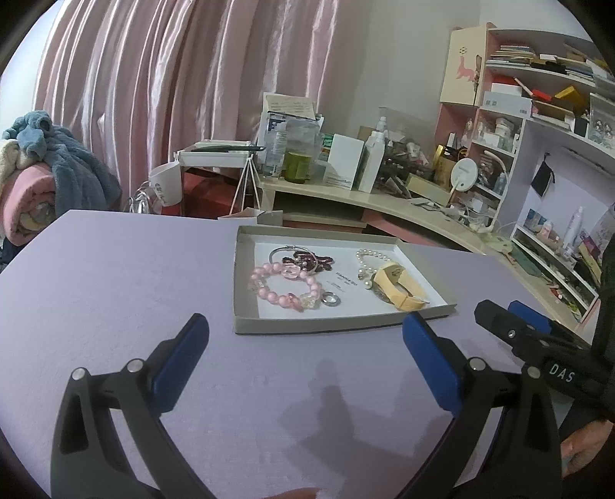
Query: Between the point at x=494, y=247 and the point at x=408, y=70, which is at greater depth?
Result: point at x=408, y=70
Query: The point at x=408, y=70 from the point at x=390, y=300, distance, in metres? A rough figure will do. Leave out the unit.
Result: 1.26
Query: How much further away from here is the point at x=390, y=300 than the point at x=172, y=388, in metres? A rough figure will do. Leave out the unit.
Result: 0.23
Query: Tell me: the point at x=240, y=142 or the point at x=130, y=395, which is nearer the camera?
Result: point at x=130, y=395
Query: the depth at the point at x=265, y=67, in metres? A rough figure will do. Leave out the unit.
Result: 0.80
